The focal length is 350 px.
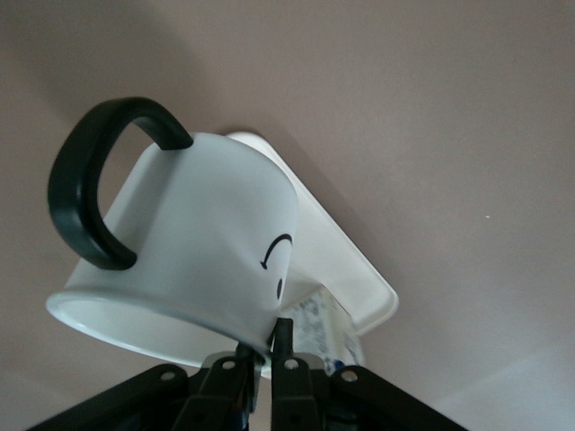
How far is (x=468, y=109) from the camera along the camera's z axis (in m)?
0.344

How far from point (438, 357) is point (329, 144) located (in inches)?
15.01

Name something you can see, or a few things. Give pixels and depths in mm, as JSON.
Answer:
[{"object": "carton", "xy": [325, 328], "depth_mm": 379}, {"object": "tray", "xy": [359, 278], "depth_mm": 430}, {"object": "cup", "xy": [180, 242], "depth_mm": 127}]

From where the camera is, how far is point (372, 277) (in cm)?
43.0

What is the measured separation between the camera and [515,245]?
0.433m

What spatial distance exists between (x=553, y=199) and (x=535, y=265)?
0.314ft

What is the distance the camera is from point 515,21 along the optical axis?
0.310 m

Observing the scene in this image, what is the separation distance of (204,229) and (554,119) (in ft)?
1.300

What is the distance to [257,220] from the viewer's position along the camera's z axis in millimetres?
145

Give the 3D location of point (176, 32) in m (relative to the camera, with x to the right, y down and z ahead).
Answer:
(-0.095, -0.156, 0.289)

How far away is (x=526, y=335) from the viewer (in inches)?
20.37

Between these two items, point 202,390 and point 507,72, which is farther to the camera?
point 507,72

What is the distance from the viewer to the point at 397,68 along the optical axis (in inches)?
12.57

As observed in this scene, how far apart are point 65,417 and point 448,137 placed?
37.2cm

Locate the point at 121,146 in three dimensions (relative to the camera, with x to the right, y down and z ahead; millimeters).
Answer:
(-161, -69, 330)

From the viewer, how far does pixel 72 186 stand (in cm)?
10.3

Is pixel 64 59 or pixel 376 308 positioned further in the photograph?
pixel 376 308
